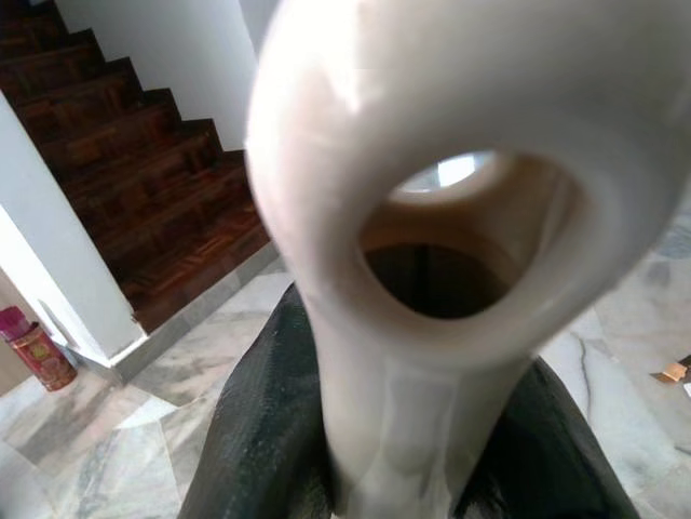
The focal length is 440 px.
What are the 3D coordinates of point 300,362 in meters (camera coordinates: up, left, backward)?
(-0.015, 0.006, -0.062)

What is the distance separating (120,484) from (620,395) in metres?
1.157

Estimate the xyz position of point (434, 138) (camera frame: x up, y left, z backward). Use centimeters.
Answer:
(1.5, -1.1, -5.5)

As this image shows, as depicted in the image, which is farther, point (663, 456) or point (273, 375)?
point (663, 456)

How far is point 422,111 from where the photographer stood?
5.3 centimetres

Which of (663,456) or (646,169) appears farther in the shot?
(663,456)

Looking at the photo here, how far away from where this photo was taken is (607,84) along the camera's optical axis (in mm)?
51

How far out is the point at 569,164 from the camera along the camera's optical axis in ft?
0.180

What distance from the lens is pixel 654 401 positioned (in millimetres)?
914

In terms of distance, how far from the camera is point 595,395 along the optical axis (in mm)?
953

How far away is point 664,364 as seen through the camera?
0.973 metres

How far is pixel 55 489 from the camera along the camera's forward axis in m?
1.085

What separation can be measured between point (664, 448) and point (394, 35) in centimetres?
107.2

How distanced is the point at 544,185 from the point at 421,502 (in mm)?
46

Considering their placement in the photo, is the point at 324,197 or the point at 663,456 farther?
the point at 663,456

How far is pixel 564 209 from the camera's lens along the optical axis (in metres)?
0.058

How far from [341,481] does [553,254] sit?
4.3cm

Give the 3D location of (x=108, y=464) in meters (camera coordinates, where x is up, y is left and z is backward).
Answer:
(-0.518, 0.597, -1.109)

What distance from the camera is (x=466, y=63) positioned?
0.052 m
